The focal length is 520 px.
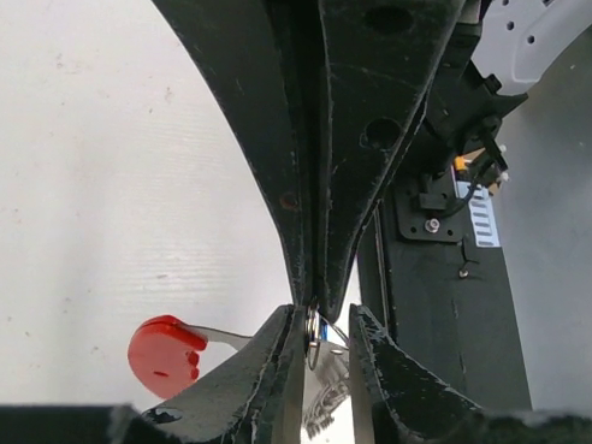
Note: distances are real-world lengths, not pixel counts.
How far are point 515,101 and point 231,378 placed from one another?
1.296 feet

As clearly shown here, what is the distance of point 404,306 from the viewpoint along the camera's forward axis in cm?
46.6

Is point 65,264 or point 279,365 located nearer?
point 279,365

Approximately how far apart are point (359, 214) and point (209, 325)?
30.6 centimetres

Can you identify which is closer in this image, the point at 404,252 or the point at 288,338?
the point at 288,338

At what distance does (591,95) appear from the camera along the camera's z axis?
0.66 meters

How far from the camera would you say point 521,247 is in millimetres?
529

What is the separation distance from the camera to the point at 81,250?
41.5 cm

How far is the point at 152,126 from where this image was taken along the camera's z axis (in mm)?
475

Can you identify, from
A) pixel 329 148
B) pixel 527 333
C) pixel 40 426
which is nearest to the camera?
pixel 40 426

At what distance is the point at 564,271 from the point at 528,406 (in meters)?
0.16

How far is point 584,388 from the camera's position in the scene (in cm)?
48.0

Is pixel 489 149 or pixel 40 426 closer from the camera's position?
pixel 40 426

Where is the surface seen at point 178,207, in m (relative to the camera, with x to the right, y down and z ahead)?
(-0.098, -0.012, 0.451)

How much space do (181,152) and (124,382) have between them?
0.20 m

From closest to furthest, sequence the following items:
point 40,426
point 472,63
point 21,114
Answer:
point 40,426, point 472,63, point 21,114

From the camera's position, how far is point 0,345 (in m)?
0.37

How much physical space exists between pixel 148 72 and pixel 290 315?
0.42m

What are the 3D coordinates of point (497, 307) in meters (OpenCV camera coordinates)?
(0.195, 0.082, 0.488)

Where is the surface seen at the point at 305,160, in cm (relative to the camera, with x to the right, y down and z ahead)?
(0.2, -1.4, 12.6)

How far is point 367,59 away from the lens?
0.313 ft

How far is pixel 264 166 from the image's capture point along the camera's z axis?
12.9 cm

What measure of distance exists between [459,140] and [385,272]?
139 mm
